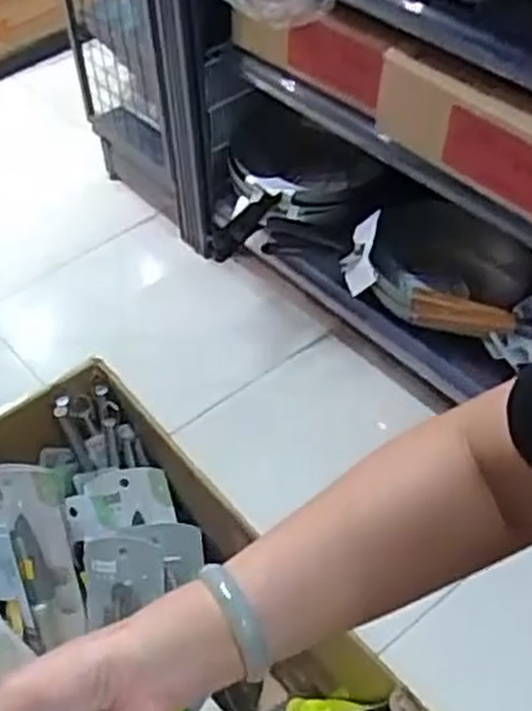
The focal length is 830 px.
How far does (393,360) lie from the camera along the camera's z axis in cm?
163.8

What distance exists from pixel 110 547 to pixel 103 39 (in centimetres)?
144.0

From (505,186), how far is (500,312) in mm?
223

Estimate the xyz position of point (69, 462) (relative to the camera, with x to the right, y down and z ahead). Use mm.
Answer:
(-197, 106, 818)

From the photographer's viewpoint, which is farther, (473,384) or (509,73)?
(473,384)

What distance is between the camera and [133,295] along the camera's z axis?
194.6cm

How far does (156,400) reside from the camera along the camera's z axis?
182.3 centimetres

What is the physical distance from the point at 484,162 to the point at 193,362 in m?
0.832

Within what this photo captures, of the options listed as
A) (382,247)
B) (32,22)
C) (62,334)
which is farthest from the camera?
(32,22)

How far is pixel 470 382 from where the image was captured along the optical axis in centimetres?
149.2

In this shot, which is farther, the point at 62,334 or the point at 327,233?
the point at 62,334

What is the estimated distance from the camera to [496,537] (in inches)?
16.97

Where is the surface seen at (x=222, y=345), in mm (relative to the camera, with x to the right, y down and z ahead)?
(-100, -21, 1907)

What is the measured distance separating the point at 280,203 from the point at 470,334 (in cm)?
44.8

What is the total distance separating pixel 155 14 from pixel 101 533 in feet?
3.592

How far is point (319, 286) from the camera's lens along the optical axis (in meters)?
1.731

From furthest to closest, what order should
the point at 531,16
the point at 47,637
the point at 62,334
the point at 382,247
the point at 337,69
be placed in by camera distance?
1. the point at 62,334
2. the point at 382,247
3. the point at 337,69
4. the point at 531,16
5. the point at 47,637

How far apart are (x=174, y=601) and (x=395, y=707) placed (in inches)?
9.95

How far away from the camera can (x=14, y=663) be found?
79.1 centimetres

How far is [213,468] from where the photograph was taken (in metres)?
1.760

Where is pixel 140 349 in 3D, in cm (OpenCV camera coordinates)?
(-29.0, -1.3, 190.7)

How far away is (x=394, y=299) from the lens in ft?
5.158

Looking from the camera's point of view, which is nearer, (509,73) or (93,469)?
(93,469)
